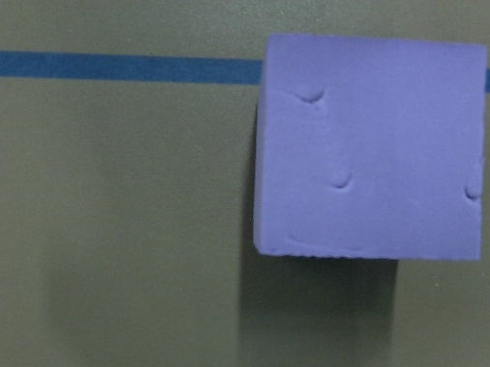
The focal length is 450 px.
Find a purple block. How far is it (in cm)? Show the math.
Position in the image: (371, 144)
Opposite edges: (366, 257), (373, 38)
Apparent size = √((373 - 366)² + (257 - 38)²) = 219 px
Physical size ≈ 6.0 cm
Distance from the camera = focal length × physical size / apparent size = 450 × 6.0 / 219 = 12.3 cm
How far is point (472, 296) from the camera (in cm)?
18.5
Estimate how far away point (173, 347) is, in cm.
17.9
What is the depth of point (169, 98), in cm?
17.7
